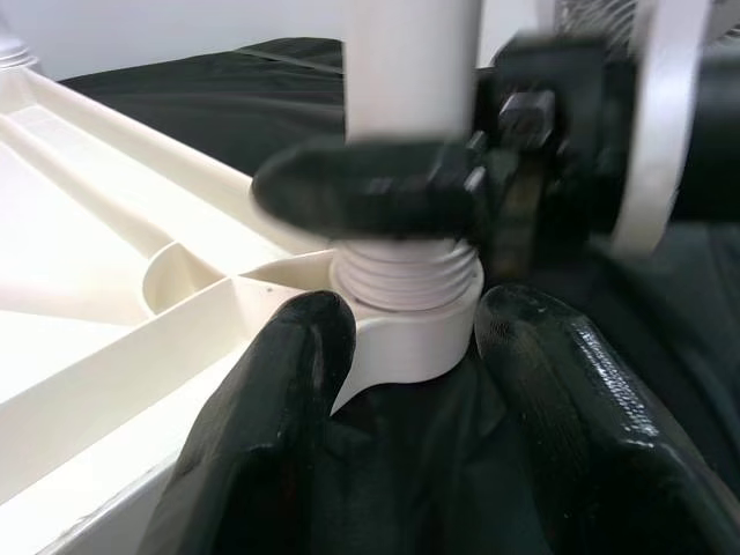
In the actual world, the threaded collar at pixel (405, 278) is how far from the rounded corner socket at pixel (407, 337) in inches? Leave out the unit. 0.8
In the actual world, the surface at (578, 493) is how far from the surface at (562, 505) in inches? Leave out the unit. 0.2
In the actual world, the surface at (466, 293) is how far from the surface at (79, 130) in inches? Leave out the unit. 11.5
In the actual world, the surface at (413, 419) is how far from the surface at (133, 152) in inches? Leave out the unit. 8.5
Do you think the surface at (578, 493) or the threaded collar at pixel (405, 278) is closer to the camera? surface at (578, 493)
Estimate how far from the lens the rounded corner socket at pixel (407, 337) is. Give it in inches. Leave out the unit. 5.3
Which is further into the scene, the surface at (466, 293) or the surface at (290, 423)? surface at (466, 293)
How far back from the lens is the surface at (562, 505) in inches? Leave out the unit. 2.5
